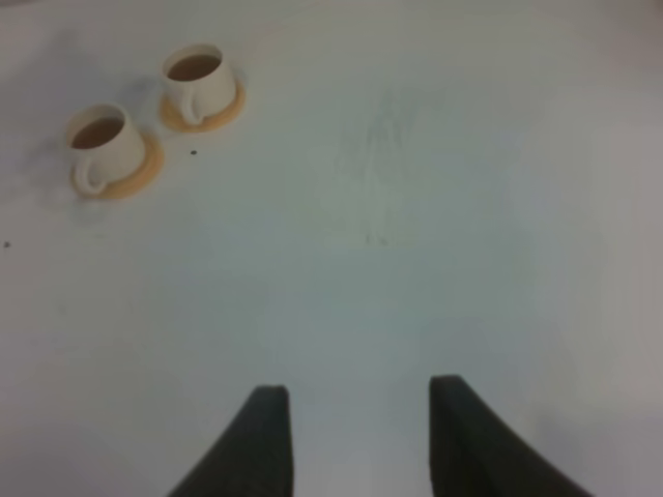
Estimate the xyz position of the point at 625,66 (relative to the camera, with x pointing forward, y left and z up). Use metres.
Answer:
(0.554, -0.260, 0.163)

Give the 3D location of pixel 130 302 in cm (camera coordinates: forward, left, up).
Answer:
(45.3, 14.4, -3.6)

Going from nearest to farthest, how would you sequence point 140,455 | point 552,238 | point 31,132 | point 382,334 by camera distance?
point 140,455 < point 382,334 < point 552,238 < point 31,132

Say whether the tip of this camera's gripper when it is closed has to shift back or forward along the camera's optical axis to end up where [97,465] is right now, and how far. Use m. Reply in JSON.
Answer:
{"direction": "back", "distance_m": 0.018}

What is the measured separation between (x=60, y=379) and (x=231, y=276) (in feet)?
0.432

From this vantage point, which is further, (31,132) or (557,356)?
(31,132)

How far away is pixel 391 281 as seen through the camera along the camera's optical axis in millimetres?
440

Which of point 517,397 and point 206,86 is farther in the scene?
point 206,86

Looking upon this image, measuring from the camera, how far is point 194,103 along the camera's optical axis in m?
0.545

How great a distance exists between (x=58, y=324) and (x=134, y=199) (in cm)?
12.1

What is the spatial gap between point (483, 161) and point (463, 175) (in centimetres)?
2.2

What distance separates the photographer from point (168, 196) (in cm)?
51.5

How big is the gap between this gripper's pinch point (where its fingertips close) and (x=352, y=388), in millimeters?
279

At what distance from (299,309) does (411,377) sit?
0.092 meters

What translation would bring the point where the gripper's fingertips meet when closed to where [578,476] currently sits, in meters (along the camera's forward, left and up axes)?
(0.228, -0.133, -0.093)

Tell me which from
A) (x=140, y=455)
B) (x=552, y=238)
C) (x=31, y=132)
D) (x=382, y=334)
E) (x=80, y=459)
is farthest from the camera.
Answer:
(x=31, y=132)

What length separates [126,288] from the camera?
1.511 feet

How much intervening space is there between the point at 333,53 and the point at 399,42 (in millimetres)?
65

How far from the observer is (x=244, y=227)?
48.5 cm

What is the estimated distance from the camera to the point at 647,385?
0.371 meters

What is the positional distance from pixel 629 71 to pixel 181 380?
17.83 inches

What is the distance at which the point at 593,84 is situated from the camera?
544 millimetres

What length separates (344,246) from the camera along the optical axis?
1.519 feet

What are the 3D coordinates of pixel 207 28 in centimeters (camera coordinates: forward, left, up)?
(66.0, 12.7, 23.5)

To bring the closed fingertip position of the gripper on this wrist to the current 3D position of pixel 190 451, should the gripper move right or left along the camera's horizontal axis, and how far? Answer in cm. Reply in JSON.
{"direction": "left", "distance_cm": 8.9}

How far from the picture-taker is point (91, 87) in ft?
2.023
